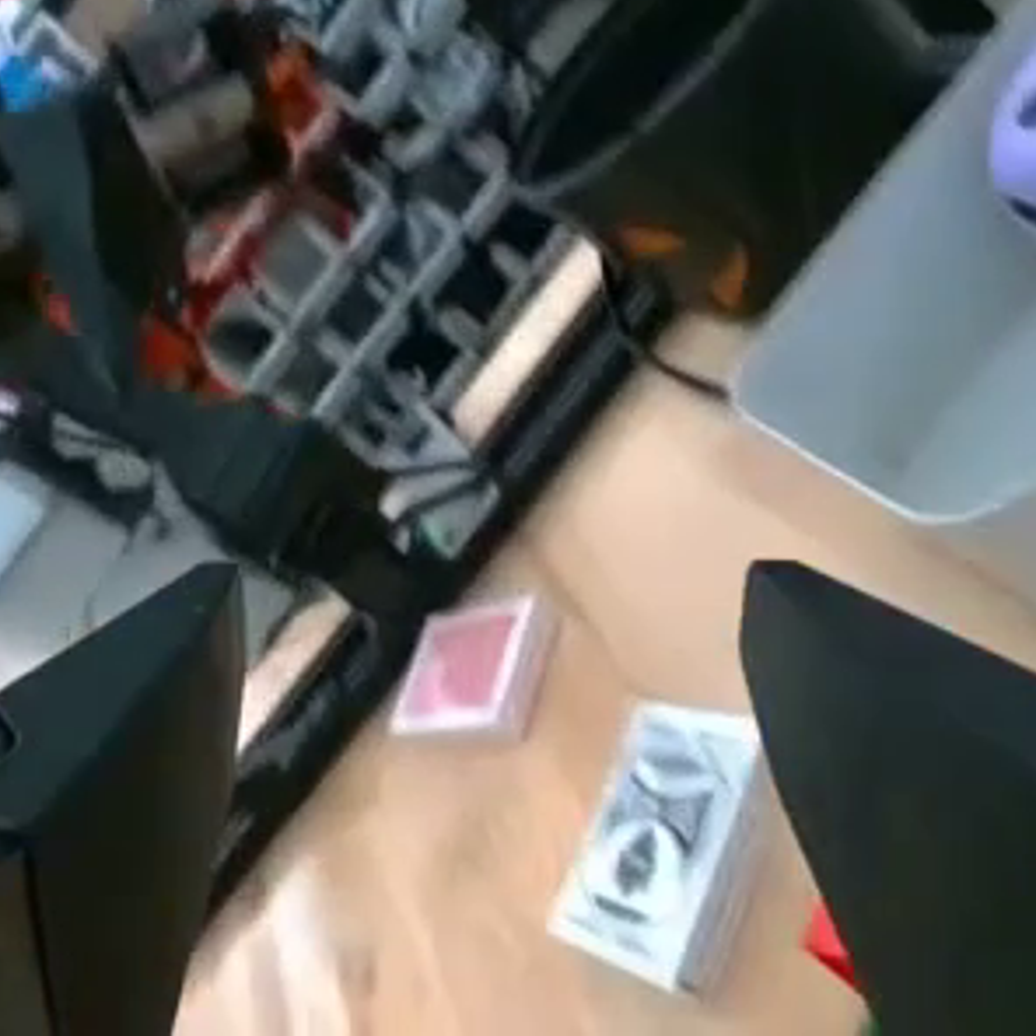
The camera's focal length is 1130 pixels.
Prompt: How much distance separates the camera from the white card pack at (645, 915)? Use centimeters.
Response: The camera is 37.2 cm from the white card pack at (645, 915).

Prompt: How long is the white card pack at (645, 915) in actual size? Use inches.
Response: Best guess, 3.5 in.

